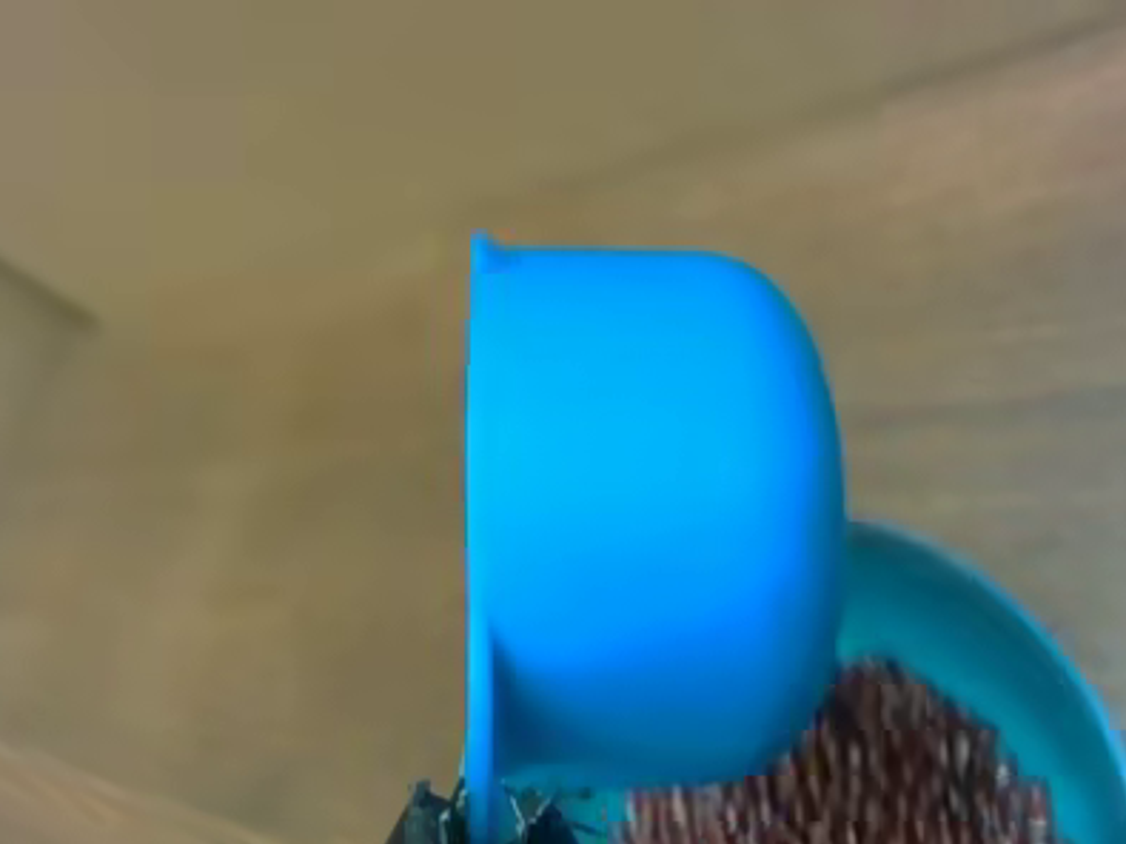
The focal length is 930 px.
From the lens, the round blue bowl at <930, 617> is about 9.8in away.
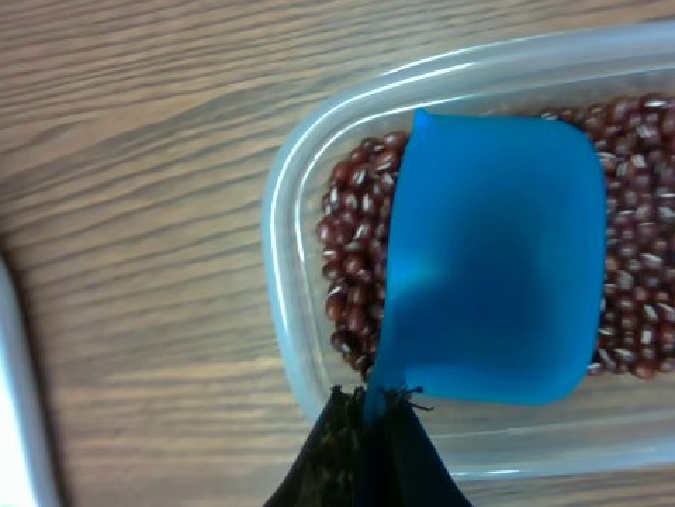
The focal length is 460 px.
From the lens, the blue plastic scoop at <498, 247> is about 4.9in away.
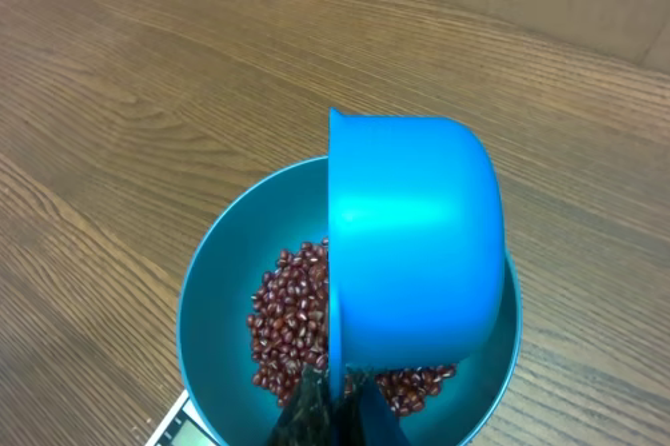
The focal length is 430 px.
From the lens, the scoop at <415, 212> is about 4.2in away.
